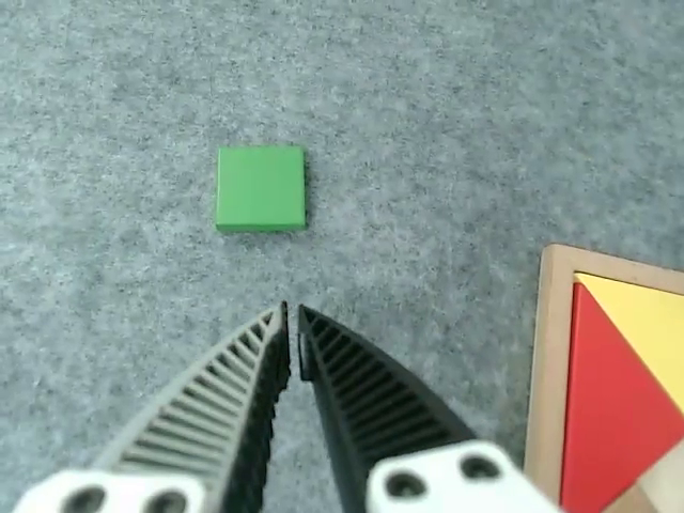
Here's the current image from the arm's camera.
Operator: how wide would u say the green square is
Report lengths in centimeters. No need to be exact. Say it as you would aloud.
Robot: Three centimetres
